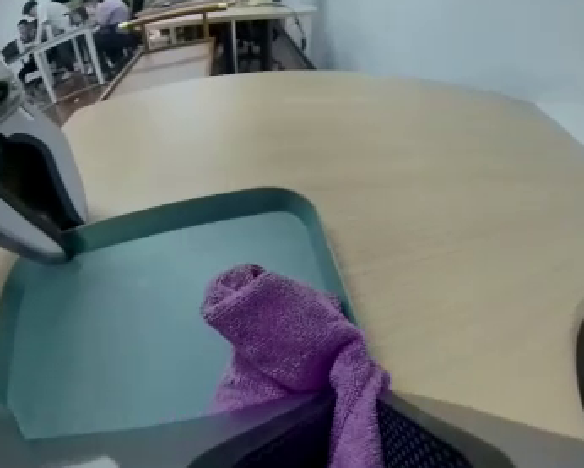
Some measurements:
Input: Estimate the camera's range to point (223, 213). In millimeters, please.
Output: 197 millimeters
Input: How do point (372, 462) and point (129, 320) compare, which is closer to the camera?
Output: point (372, 462)
Input: Say the depth of point (179, 215). In millimeters, please.
Output: 193 millimeters
Input: Would point (355, 90) be more than 800 millimeters from the camera in this shot? (Y/N)
Output: N
Input: is the camera less than 210 millimeters away from point (289, 117)
(Y/N)
Output: N
Input: Judging from the image, how far is point (129, 320) from point (289, 117)? In millimeters, please.
Output: 262 millimeters
Input: Tell me how far into the scene point (544, 328) sits, measured from the camera. In millimeters, please.
Output: 121 millimeters
